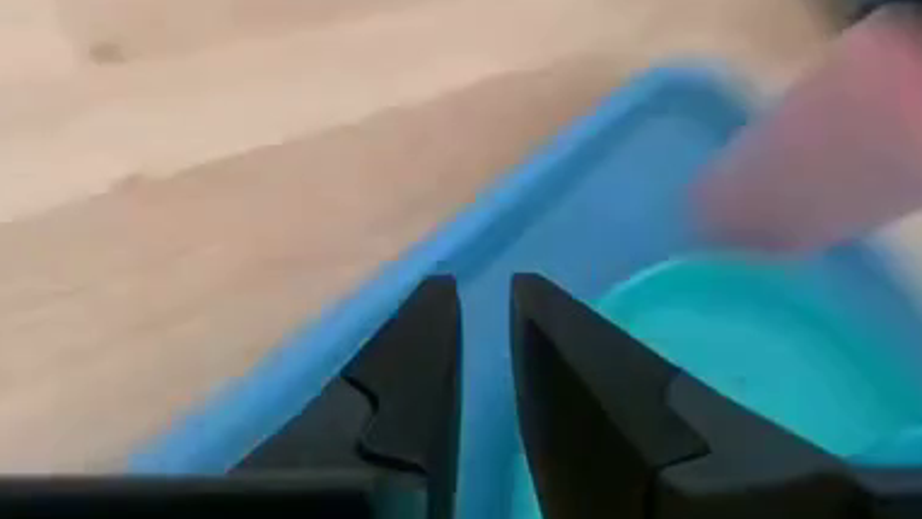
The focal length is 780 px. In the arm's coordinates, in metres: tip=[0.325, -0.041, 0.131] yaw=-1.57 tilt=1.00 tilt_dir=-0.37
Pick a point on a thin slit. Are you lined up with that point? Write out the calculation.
Thin slit: at (486, 360)
Where the gripper would land, going straight down: (212, 456)
Offset right in the picture ≈ 0.101 m
Offset up in the picture ≈ 0.046 m
Picture right, in the arm's axes = (cos(yaw), sin(yaw)) = (cos(-1.57), sin(-1.57)) = (0.001, -1.000)
Picture up, in the arm's axes = (-sin(yaw), cos(yaw)) = (1.000, 0.001)
Move = offset right · picture right + offset up · picture up = 0.101 · (0.001, -1.000) + 0.046 · (1.000, 0.001) = (0.046, -0.101) m
New position = tip + move = (0.325, -0.041) + (0.046, -0.101) = (0.371, -0.142) m
Distance to move = √(0.046² + (-0.101)²) = 0.111 m
Lined up (within 0.02 m)? 0.111 ≥ 0.02, so no
